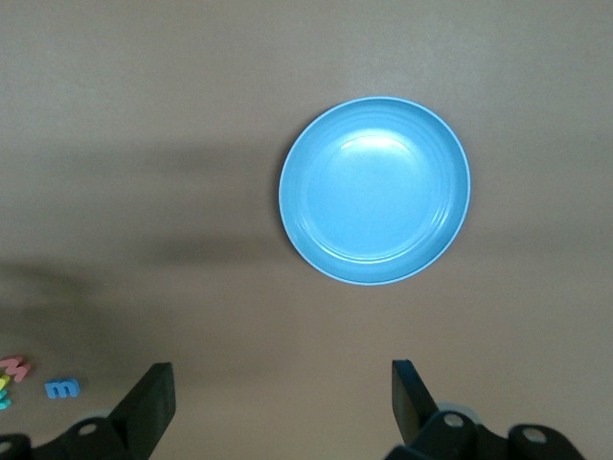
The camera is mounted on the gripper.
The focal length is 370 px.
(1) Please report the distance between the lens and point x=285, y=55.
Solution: Point x=285, y=55 sits 36.3cm from the camera.
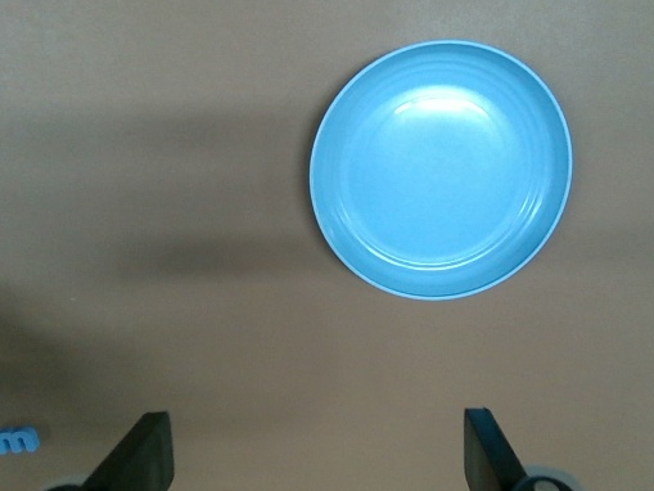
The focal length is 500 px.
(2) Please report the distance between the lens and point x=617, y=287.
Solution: Point x=617, y=287 sits 41.8cm from the camera.
